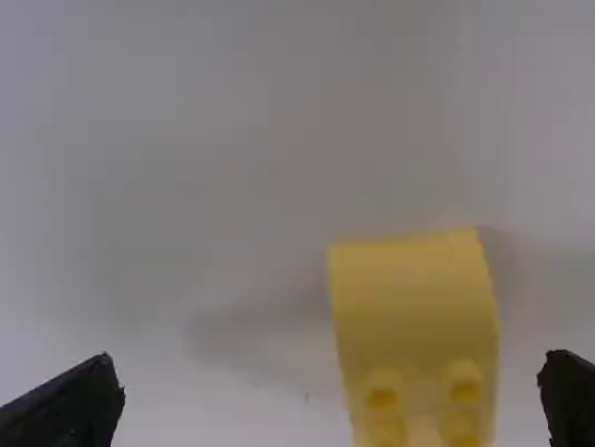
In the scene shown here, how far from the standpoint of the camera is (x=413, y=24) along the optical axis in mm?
80

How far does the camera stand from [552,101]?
0.09 metres

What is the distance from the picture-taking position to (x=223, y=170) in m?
0.10

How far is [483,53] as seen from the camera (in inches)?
3.21

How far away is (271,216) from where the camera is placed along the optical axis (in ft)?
0.33

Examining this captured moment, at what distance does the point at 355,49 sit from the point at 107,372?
0.272 feet

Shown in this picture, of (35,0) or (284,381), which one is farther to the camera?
(284,381)

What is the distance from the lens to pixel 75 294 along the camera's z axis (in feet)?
0.38

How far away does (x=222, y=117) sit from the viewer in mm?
92

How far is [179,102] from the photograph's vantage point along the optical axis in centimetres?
9.1

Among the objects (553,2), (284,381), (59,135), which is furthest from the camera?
(284,381)

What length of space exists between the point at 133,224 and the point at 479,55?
8.4 centimetres

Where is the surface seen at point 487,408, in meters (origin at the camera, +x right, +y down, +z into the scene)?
(0.037, 0.036, 0.083)

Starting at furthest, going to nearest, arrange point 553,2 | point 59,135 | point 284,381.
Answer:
point 284,381
point 59,135
point 553,2

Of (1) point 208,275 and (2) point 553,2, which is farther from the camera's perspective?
(1) point 208,275

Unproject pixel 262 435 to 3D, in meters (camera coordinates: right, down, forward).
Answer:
(-0.011, 0.067, 0.139)

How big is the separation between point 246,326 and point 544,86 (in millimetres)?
91

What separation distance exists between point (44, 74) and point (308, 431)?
11.9 cm

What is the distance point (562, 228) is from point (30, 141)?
12.1 centimetres

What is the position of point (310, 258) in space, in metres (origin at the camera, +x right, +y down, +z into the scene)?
(0.003, 0.009, 0.106)

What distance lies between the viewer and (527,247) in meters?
0.10

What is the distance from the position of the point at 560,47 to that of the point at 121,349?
0.426 feet

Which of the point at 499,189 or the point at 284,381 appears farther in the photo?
the point at 284,381
